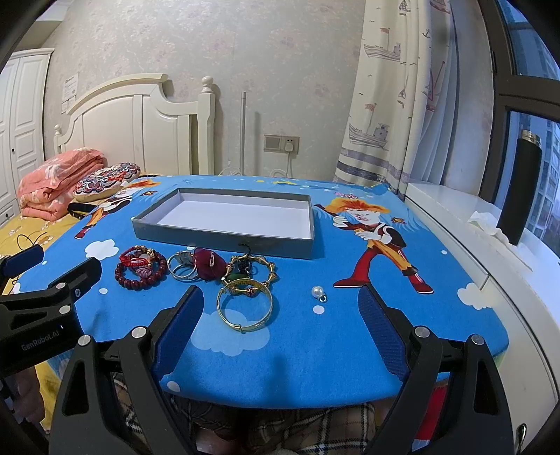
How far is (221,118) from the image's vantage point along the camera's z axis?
96.4 cm

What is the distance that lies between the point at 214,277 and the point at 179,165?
3.325 feet

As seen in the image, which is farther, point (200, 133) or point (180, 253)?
point (200, 133)

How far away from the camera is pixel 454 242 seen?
1.047 ft

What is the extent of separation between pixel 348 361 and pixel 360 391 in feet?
0.107

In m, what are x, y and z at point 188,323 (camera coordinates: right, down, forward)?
(-0.044, 0.043, 0.088)

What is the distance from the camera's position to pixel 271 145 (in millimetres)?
1027

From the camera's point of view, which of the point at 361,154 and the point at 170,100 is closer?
the point at 361,154

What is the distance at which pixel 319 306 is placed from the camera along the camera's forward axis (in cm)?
22.3

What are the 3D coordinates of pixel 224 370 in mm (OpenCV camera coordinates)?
(-48, 118, 151)

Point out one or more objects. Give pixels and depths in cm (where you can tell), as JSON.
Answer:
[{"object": "grey tray", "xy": [224, 240], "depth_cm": 28.9}, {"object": "pearl", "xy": [317, 291], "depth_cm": 23.1}, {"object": "black bottle", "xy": [520, 189]}, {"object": "gold bangle", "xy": [244, 308]}, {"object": "gold link bracelet", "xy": [253, 268]}, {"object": "red cord", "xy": [135, 262]}]

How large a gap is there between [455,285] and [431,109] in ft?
1.563

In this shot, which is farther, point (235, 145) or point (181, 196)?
point (235, 145)

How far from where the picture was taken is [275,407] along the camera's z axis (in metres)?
0.131

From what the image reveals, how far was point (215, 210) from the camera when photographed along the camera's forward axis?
411 millimetres

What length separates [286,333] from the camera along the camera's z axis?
0.631ft

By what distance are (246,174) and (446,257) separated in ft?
3.260

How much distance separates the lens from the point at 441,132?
18.73 inches
